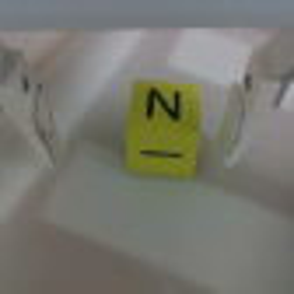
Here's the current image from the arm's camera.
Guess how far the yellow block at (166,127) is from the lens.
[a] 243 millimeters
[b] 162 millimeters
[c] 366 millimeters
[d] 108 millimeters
b
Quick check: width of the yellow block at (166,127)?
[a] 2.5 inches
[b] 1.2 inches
b
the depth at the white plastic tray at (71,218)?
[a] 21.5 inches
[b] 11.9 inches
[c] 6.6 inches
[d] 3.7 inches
c
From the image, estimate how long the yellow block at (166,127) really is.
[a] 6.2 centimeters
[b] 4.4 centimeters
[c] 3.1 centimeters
b
